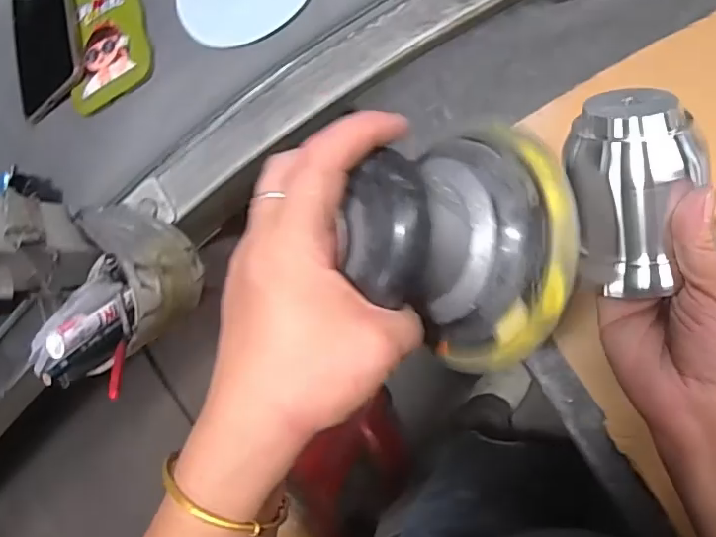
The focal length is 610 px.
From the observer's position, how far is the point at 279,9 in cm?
42.7

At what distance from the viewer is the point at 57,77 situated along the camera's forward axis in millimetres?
445

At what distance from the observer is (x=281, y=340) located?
21.8 cm

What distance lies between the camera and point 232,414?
0.23m

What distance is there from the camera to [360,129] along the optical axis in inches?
8.68

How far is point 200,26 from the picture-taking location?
0.44m

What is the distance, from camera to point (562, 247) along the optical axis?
0.24 meters

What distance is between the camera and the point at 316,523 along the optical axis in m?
0.67

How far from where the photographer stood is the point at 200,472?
234 mm
